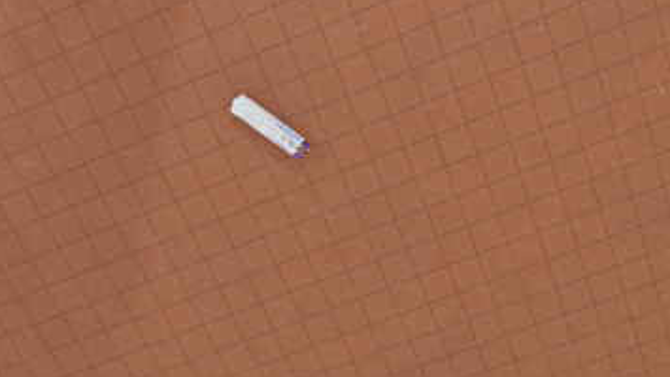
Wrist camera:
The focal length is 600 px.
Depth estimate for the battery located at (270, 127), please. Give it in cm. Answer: 31.9 centimeters
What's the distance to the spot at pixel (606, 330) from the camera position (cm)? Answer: 34.5 centimeters
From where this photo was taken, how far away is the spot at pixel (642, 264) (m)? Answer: 0.337 meters
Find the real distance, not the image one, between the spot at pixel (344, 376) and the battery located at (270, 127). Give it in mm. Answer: 155 millimeters
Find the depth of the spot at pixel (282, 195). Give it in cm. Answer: 33.6 centimeters
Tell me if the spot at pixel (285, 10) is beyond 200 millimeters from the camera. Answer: Yes
